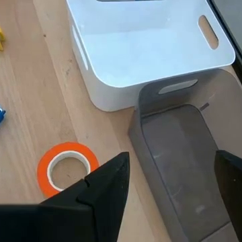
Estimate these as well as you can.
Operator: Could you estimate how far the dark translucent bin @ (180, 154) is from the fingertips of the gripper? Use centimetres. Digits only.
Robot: 19.8
